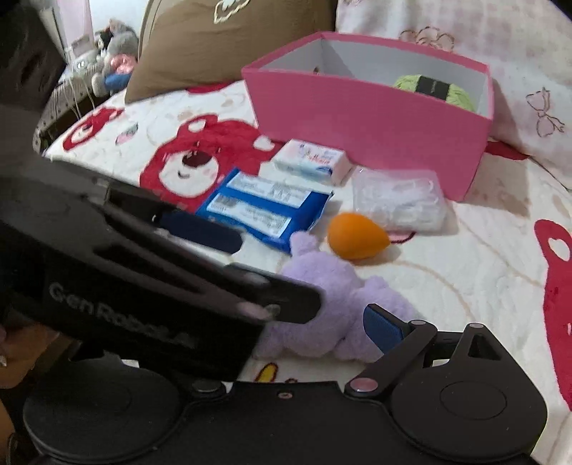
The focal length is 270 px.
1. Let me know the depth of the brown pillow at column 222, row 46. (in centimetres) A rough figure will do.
Looks like 46cm.
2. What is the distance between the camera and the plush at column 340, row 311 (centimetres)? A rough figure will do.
About 17cm.
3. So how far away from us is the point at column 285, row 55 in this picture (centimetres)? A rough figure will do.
Maybe 32cm.
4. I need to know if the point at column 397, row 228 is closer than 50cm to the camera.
Yes.
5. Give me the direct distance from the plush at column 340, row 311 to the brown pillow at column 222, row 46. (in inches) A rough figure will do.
I'd say 23in.
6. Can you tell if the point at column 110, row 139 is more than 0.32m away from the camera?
Yes.
